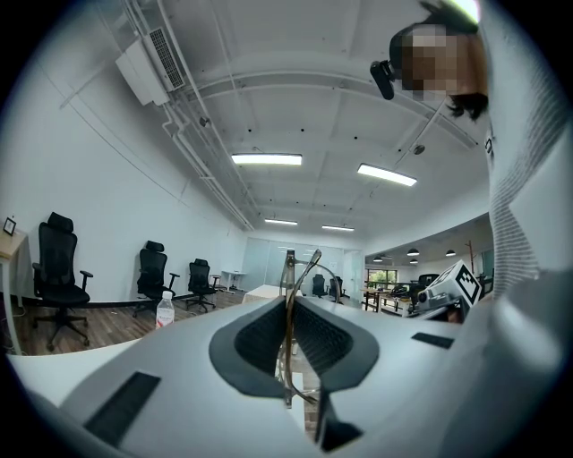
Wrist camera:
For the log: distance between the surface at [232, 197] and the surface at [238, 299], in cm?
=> roughly 332.2 cm
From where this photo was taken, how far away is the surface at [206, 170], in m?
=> roughly 2.347 m
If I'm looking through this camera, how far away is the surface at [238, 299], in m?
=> roughly 3.857 m
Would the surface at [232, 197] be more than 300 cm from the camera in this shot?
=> yes
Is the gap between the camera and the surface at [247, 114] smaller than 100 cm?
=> no
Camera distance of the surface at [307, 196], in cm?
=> roughly 457.7 cm
